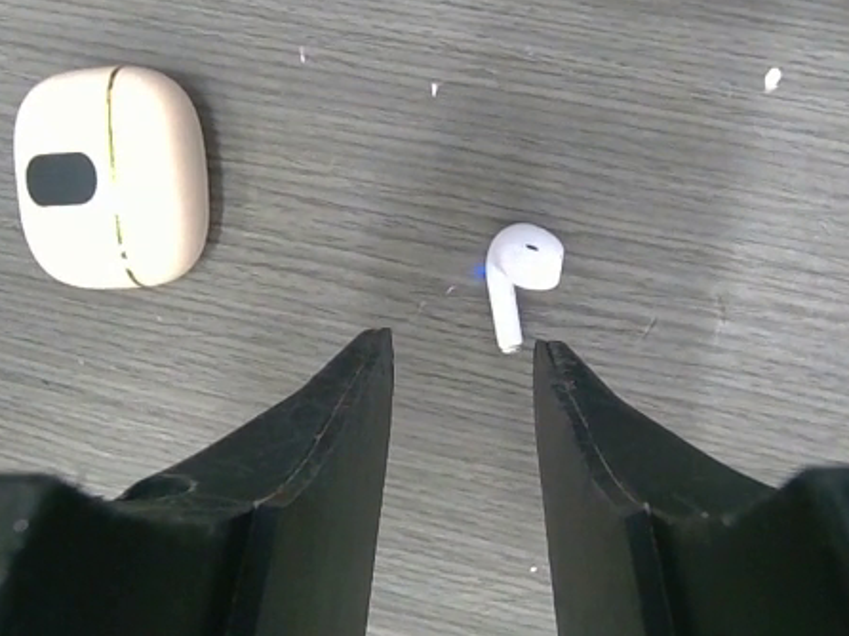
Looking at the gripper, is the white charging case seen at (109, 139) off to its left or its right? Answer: Looks like left.
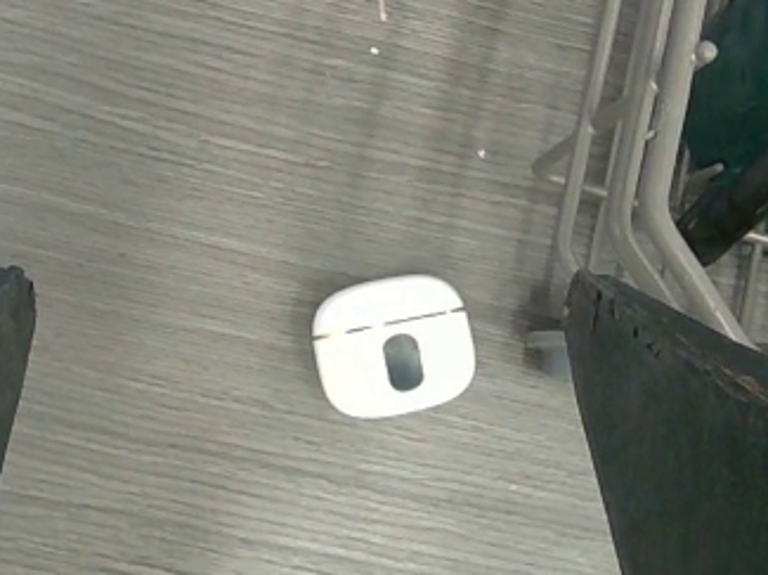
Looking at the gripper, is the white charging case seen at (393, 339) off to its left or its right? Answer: Looks like right.
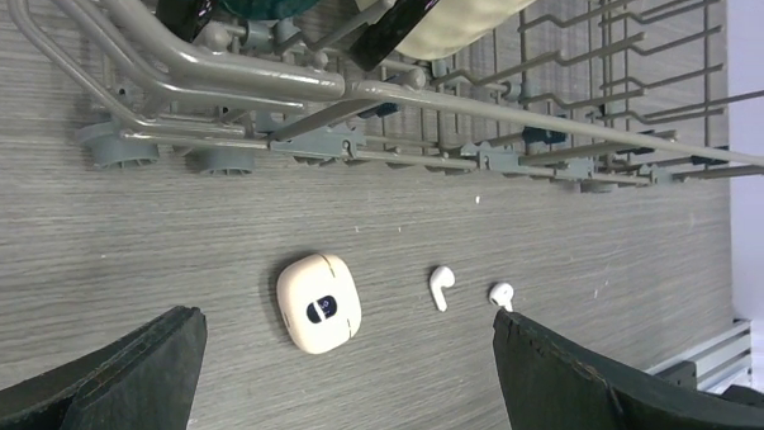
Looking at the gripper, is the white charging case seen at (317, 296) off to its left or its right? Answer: Looks like left.
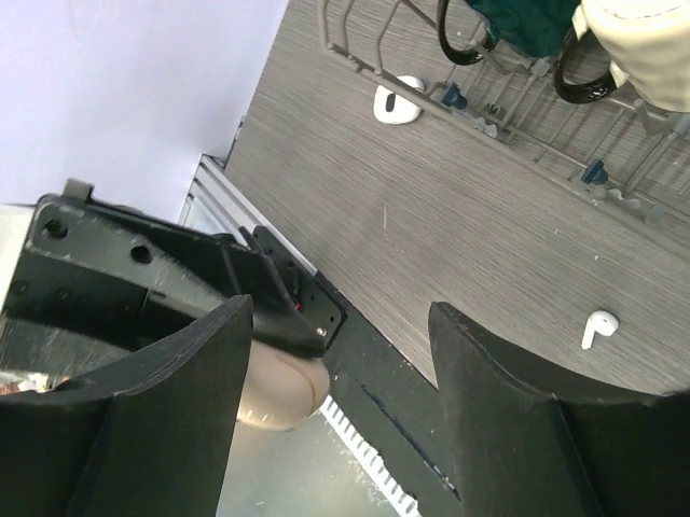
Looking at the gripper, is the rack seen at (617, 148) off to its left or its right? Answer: Looks like right.
